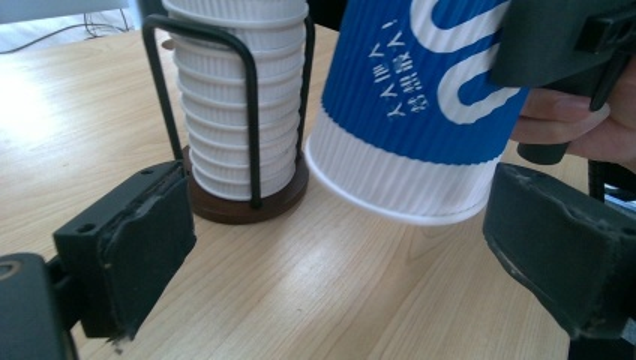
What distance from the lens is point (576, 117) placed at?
165 mm

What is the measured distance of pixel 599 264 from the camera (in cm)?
6.3

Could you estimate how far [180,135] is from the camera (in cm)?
30.5

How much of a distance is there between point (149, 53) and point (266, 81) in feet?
0.231

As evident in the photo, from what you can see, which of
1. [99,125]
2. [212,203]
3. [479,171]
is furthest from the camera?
[99,125]

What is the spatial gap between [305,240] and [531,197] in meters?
0.168

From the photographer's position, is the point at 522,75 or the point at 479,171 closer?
the point at 522,75

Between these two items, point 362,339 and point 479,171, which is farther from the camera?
point 362,339

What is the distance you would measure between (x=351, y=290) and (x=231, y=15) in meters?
0.169

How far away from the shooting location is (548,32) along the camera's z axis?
7.9 cm

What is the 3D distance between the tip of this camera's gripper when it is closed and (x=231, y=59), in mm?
103

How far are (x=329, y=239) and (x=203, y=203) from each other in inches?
3.67

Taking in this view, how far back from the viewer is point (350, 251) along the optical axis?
228mm

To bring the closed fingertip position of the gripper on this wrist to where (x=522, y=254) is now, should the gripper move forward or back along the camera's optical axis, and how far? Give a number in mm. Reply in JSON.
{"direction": "back", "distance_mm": 32}

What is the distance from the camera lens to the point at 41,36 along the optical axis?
5.998 ft

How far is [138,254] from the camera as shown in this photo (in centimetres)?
7.2

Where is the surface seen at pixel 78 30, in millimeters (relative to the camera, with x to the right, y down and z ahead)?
(-1425, -891, 1924)

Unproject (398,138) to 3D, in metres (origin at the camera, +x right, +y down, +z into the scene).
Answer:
(0.026, -0.013, 0.105)

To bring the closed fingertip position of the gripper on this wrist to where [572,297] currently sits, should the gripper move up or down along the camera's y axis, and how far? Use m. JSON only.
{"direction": "down", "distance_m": 0.017}

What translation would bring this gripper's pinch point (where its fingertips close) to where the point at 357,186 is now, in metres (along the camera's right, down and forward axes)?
(0.005, -0.005, 0.004)

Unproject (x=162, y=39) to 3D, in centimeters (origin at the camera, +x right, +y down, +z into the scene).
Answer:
(-22.3, -20.2, 46.6)

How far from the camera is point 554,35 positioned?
0.080 metres

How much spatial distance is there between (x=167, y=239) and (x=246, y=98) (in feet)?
0.387

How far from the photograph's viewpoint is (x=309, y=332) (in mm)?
183

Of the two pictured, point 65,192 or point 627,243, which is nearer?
point 627,243

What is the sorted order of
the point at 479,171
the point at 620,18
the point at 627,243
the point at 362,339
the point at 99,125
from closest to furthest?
the point at 627,243, the point at 620,18, the point at 479,171, the point at 362,339, the point at 99,125

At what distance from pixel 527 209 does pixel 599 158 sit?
6.54 inches
